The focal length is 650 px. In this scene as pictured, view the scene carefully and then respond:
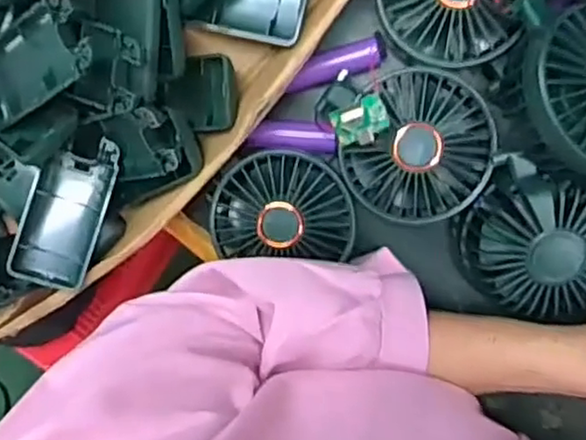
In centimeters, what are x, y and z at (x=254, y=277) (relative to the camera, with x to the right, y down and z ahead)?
(-2.2, 3.3, 37.4)

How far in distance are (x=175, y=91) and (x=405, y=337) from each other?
0.690 ft

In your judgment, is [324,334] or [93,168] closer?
[324,334]

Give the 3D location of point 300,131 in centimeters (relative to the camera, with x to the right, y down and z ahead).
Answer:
(0.4, -5.6, 41.2)

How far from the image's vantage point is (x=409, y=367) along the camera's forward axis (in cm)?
37.0

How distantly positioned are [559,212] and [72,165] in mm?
285

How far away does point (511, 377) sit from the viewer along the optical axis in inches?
14.65

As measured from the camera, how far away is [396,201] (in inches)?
16.00

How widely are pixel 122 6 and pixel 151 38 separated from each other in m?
0.025

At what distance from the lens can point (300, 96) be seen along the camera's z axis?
40.9 cm

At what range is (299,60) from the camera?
0.368 meters

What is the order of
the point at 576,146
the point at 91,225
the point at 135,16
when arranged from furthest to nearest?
1. the point at 91,225
2. the point at 135,16
3. the point at 576,146

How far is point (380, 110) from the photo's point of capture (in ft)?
1.195

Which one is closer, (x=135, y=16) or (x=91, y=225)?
(x=135, y=16)

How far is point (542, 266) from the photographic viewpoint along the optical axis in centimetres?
36.7

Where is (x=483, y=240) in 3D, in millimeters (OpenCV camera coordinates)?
(108, 12, 374)

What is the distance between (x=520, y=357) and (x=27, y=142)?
0.308 metres

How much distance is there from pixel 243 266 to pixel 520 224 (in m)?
0.158

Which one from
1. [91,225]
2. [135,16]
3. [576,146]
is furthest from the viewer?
[91,225]

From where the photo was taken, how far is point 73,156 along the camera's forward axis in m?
0.397

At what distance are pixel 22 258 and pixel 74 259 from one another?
3.0 centimetres

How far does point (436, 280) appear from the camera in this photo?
429 mm

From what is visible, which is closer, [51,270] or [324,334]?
[324,334]
